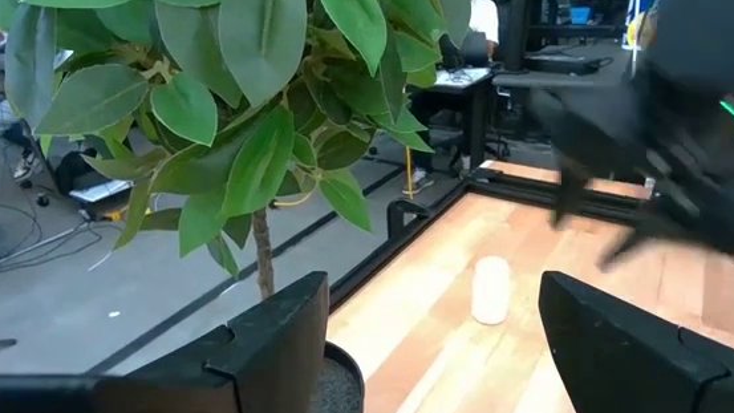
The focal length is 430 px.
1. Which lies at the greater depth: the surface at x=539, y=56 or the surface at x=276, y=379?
The surface at x=539, y=56.
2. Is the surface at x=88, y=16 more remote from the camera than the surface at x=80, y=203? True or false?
False.
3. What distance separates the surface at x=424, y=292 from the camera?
569 millimetres.
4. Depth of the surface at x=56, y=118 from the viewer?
133 millimetres.
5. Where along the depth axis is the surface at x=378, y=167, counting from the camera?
3789 millimetres.
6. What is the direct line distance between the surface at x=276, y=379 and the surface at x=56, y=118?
110 millimetres.
